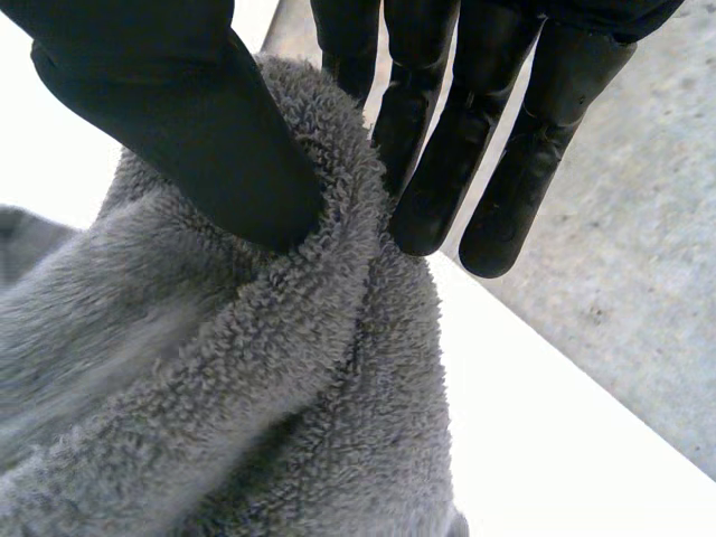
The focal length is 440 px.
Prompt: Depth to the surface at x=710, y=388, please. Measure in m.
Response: I'd say 0.528 m.

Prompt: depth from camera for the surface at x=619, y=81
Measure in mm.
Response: 547 mm, roughly.

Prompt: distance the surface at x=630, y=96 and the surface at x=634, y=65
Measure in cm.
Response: roughly 3.7 cm

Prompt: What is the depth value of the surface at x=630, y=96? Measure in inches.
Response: It's about 21.3 in away.

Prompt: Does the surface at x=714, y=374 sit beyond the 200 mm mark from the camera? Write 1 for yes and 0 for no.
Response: 1

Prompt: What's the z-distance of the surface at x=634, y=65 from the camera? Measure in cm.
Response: 53.5 cm.

